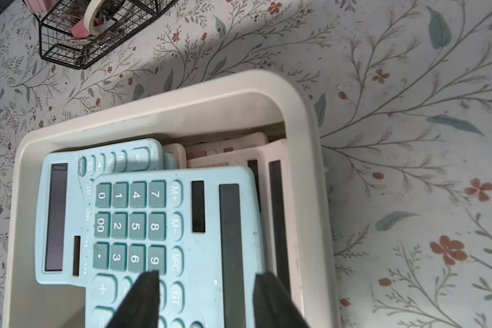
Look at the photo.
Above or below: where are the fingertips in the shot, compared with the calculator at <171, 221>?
below
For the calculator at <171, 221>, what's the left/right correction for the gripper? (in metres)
0.028 metres left
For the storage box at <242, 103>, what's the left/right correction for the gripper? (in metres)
0.018 metres right
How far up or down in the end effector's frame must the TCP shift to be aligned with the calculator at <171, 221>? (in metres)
0.061 metres down
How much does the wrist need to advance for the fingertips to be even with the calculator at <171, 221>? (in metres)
0.090 metres
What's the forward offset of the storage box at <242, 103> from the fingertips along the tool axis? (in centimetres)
9.3 centimetres
